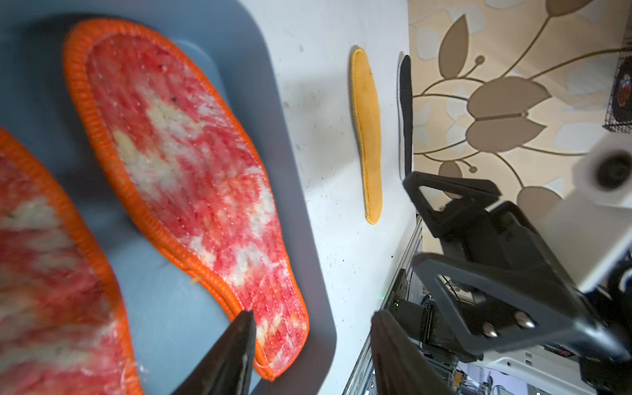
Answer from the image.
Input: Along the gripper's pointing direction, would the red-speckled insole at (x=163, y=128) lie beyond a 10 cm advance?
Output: no
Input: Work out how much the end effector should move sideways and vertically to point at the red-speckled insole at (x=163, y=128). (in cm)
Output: left: 7.1 / up: 6.8
